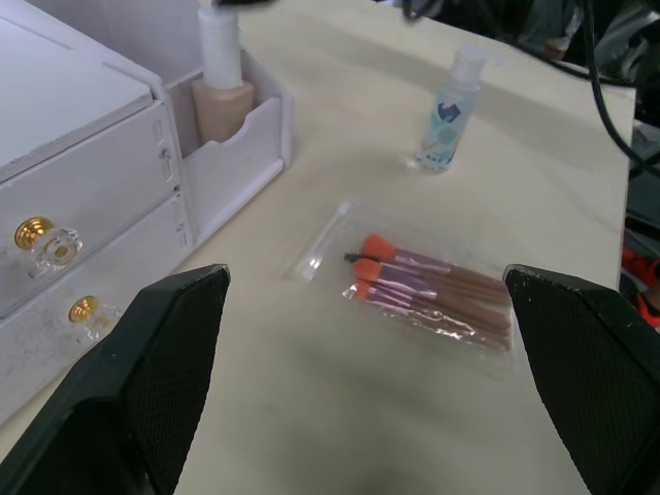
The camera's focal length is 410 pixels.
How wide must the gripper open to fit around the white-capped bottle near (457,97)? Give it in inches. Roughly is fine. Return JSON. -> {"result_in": 1}
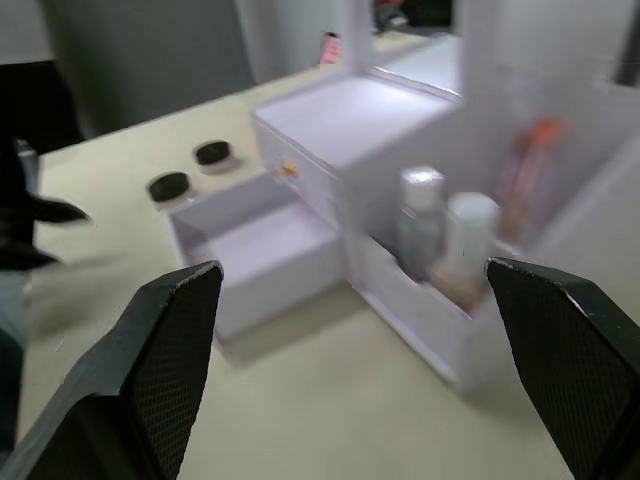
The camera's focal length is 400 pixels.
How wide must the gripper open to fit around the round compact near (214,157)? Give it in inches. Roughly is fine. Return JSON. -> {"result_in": 2}
